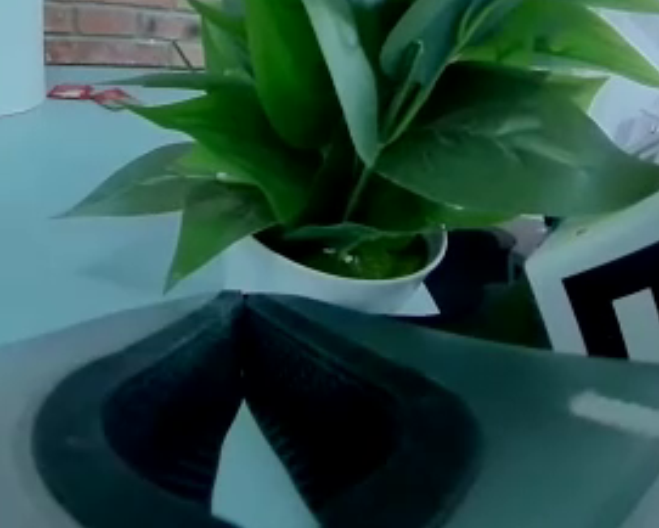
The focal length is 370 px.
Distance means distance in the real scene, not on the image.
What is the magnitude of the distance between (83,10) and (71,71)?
11.5 centimetres

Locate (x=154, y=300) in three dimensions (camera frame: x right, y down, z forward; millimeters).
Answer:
(-102, 27, 212)

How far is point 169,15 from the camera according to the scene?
50.2cm

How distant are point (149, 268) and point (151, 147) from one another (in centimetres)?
18.1

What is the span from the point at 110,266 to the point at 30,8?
331 millimetres

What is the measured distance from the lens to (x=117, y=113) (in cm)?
37.5

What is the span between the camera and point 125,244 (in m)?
0.234

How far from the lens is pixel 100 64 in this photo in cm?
49.3

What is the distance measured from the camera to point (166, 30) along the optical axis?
0.518 m

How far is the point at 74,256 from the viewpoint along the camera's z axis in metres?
0.209

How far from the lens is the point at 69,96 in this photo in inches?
14.48

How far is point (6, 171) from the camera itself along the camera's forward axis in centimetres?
23.4

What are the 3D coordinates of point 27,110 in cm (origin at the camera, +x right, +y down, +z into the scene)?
(-35.6, -15.7, 31.4)

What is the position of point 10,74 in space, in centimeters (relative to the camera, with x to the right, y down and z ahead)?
(-35.3, -18.6, 27.0)

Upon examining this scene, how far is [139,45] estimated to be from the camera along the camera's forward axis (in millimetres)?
509
